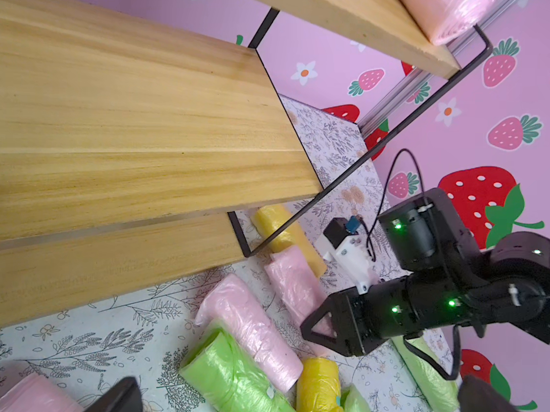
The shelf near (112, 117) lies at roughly 258 millimetres from the camera.
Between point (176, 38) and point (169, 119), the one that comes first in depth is point (169, 119).
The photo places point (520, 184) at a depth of 598 millimetres.
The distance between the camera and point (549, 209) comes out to 557 millimetres.
